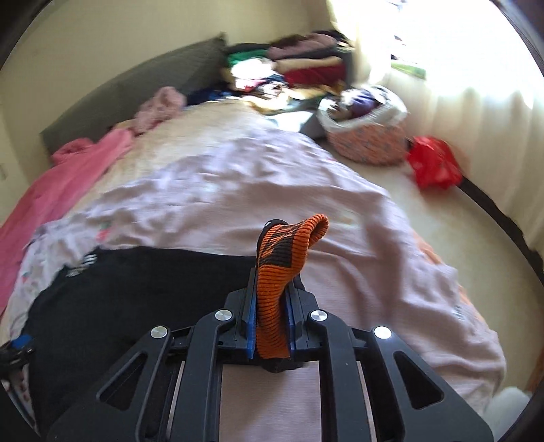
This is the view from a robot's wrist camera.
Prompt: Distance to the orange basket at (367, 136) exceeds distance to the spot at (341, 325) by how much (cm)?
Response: Roughly 97.6 centimeters

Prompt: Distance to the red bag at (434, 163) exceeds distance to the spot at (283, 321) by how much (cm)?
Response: Roughly 73.1 centimeters

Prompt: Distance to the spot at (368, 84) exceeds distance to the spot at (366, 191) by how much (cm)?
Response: Roughly 83.0 centimeters

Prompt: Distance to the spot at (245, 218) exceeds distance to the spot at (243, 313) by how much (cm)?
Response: Roughly 22.9 centimeters

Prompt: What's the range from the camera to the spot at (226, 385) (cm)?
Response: Roughly 14.8 centimeters

